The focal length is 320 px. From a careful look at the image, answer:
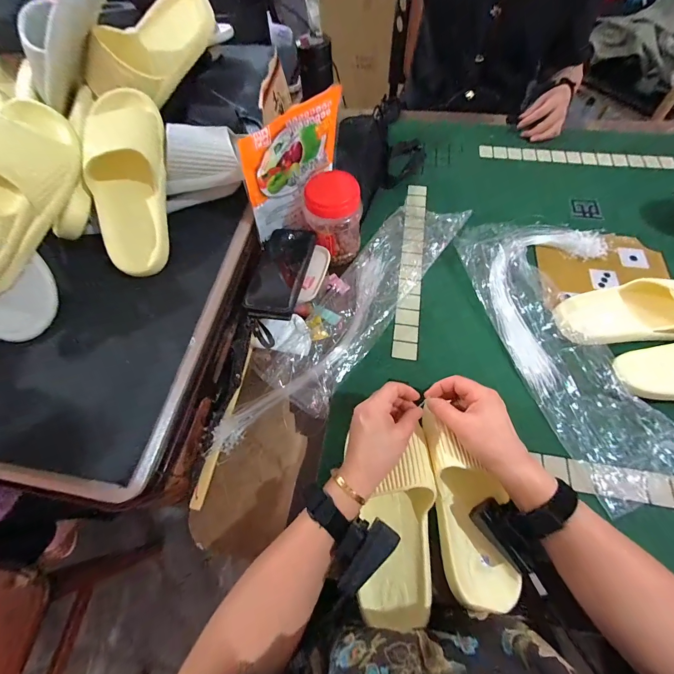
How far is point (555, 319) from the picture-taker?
19.21 inches

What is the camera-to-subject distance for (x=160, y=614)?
0.908 metres

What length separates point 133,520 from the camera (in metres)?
0.953

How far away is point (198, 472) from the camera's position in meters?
0.436

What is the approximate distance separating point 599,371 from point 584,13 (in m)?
0.897

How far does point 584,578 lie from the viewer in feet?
1.022

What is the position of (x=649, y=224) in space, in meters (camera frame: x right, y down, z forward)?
(0.605, -0.218, 0.619)

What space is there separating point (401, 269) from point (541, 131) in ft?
1.613

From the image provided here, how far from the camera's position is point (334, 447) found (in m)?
0.447

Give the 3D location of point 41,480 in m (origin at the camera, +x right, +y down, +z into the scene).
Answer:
(-0.314, 0.153, 0.341)

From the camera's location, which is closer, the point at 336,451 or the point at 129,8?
the point at 336,451

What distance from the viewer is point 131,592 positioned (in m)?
0.926

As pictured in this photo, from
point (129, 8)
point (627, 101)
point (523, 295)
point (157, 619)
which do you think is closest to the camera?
point (523, 295)

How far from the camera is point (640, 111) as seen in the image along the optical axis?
4.057 ft

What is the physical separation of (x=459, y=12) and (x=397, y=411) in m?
0.952

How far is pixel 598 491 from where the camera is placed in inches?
15.97

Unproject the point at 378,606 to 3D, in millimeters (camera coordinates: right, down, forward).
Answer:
(45, 294, 350)

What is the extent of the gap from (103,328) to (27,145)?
0.228 metres

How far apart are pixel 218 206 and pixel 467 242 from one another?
419 mm

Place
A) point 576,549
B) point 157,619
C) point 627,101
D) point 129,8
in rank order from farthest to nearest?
1. point 627,101
2. point 157,619
3. point 129,8
4. point 576,549

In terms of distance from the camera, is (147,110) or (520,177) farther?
(520,177)

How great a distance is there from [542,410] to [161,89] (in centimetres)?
73.6

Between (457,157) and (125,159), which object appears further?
(457,157)
